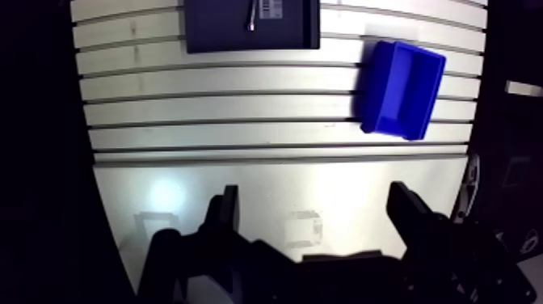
Out of the bolt located at (251, 26) and the tabletop located at (242, 105), which is closer in?
(A) the tabletop (B) the bolt
Answer: B
So which is further, point (263, 118) or the dark tray located at (211, 33)?
(A) the dark tray located at (211, 33) (B) point (263, 118)
Answer: B
How far does point (202, 20) lie from the point of view of this shot?
(A) 12.6 in (B) 18.0 in
Answer: B
Tell me how far into the scene the blue bin located at (402, 88) sits, measured from the camera.
(A) 29.0 in (B) 41.1 in (C) 20.5 in
Answer: C
Need to know how much deeper point (365, 190) is than point (223, 213).
(A) 31.8 in (B) 10.4 in (C) 18.2 in
Answer: C
How far is it from the dark tray located at (211, 33) over to the blue bin located at (402, 88)?
(A) 13.9 in (B) 7.4 in
Answer: A
Would you say point (109, 186) sits under 50 in away from the camera?
(A) No (B) Yes
Answer: B
Distance of point (220, 154) from the lens?
(A) 22.4 in (B) 12.6 in (C) 7.1 in
Answer: A
